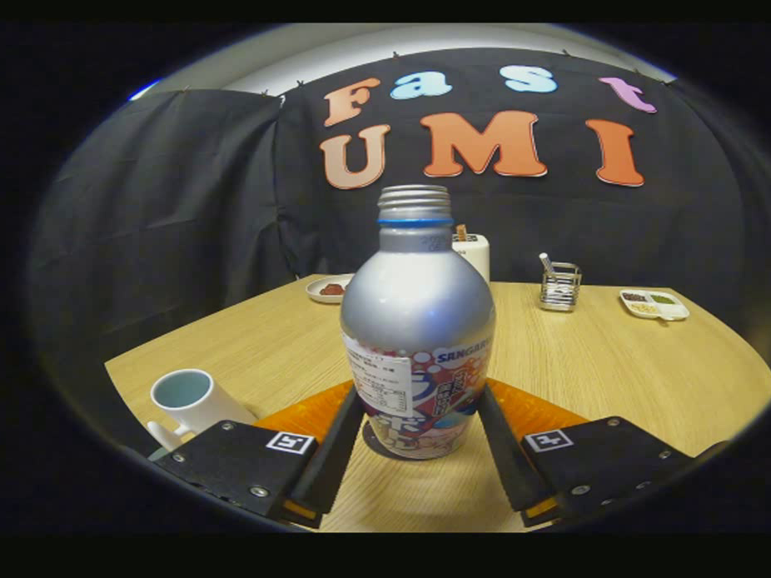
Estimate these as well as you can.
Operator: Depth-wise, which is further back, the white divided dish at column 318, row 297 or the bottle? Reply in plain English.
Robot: The white divided dish, it's more distant.
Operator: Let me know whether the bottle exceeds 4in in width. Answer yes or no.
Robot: no
